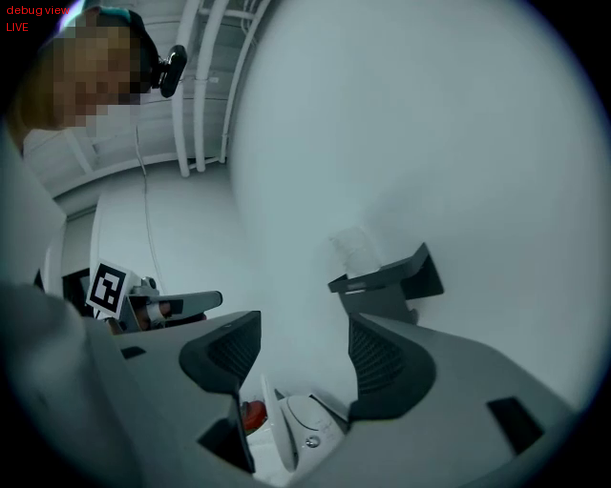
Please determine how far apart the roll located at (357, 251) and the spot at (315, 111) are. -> 399mm
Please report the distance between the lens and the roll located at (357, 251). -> 292mm
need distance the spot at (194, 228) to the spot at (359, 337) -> 1497mm
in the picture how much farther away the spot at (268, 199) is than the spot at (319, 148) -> 344mm
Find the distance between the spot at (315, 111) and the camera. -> 327mm
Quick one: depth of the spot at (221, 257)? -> 1143mm
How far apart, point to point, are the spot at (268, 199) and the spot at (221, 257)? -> 783mm
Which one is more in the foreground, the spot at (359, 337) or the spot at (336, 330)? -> The spot at (359, 337)
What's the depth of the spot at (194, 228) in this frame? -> 1131mm
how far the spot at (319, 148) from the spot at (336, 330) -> 600mm
